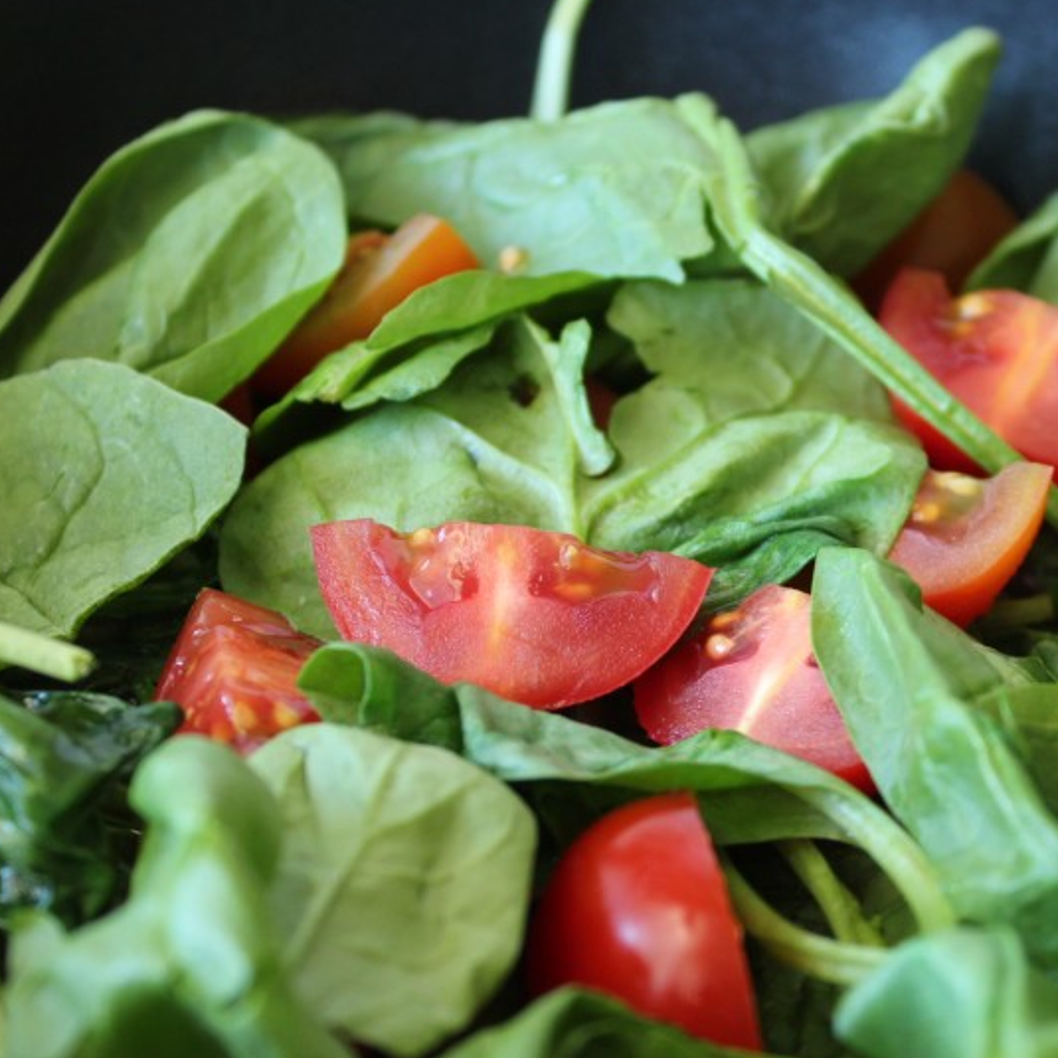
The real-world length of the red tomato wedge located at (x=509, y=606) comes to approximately 1.6 inches.
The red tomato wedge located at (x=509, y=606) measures 0.7 inches across.
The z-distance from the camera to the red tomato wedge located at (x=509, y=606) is 12.9 inches.
